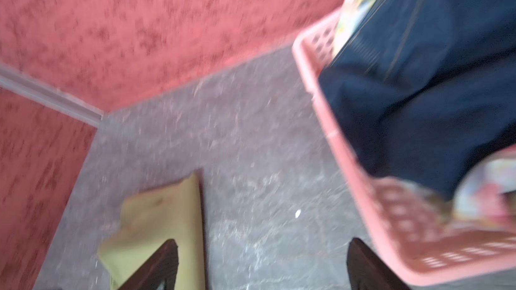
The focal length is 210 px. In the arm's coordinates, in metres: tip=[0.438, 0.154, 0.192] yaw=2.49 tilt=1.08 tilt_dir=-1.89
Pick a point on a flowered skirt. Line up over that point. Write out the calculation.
Flowered skirt: pixel (499, 183)
Where the gripper would land: (345, 259)
Error right in the picture ≈ 0.124 m
Error up in the picture ≈ 0.043 m
Picture right, in the arm's axes = (cos(yaw), sin(yaw)) = (cos(2.49), sin(2.49)) = (-0.795, 0.606)
Picture up, in the arm's axes = (-sin(yaw), cos(yaw)) = (-0.606, -0.795)
Move = error right * picture right + error up * picture up = 0.124 * (-0.795, 0.606) + 0.043 * (-0.606, -0.795) = (-0.125, 0.041) m
New position = tip + move = (0.438, 0.154) + (-0.125, 0.041) = (0.313, 0.195) m
Distance to move = sqrt((-0.125)^2 + 0.041^2) = 0.132 m
Already lined up (within 0.02 m)? 0.132 >= 0.02, so no
